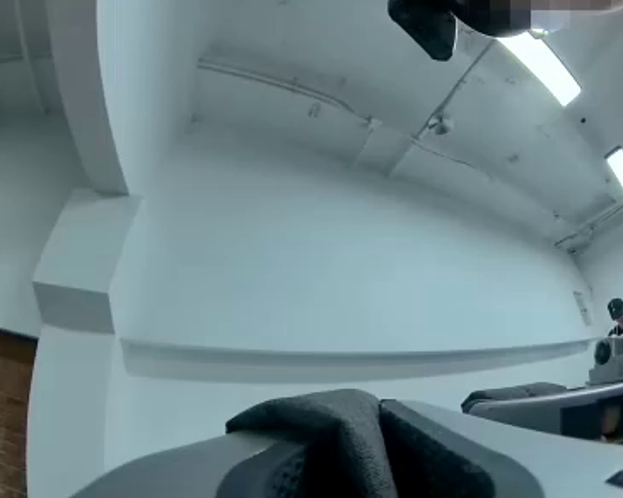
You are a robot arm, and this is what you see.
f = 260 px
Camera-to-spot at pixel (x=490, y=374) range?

approx. 1.68 m

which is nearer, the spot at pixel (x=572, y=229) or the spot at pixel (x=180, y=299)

the spot at pixel (x=180, y=299)

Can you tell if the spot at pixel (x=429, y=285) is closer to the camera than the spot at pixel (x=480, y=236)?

yes

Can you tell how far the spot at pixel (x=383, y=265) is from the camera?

approx. 1.85 m

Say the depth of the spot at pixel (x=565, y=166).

approx. 2.06 m

